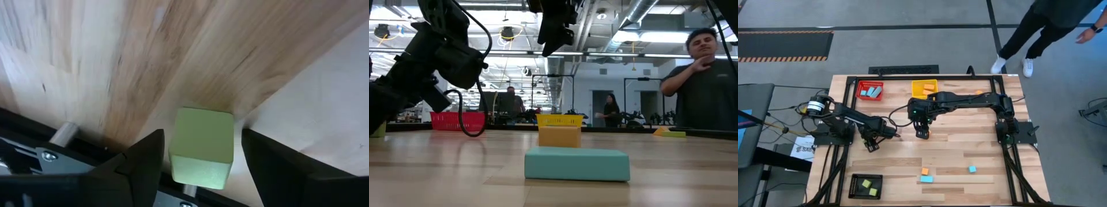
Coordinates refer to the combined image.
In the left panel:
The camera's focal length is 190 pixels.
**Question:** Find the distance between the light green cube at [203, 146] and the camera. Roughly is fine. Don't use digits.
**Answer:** nine centimetres

